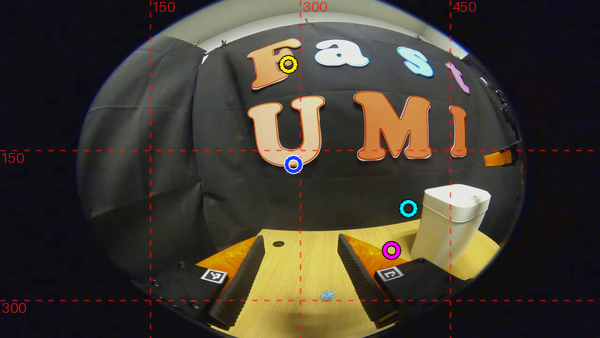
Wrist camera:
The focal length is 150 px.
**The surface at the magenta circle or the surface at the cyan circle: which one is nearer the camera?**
The surface at the magenta circle.

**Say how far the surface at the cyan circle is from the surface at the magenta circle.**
Roughly 27.2 cm.

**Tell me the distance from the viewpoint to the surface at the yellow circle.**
Roughly 52.6 cm.

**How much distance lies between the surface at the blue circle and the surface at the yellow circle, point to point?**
Roughly 54.2 cm.

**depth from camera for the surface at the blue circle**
Roughly 61.4 cm.

